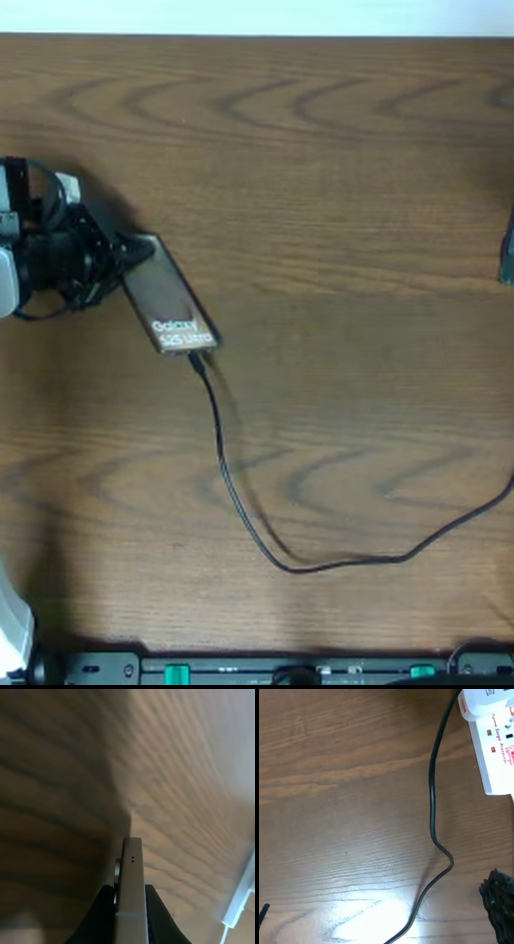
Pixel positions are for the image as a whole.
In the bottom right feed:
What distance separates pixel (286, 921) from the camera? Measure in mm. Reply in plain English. I'd say 350mm.
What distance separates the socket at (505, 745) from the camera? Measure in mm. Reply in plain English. I'd say 307mm.
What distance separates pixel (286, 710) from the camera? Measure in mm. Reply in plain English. I'd say 332mm.
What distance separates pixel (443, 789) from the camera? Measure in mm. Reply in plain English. I'd say 337mm.
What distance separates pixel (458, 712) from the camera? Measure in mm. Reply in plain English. I'd say 331mm.
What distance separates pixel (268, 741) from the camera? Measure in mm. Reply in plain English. I'd say 335mm.
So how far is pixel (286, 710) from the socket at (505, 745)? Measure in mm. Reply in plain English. ~309mm
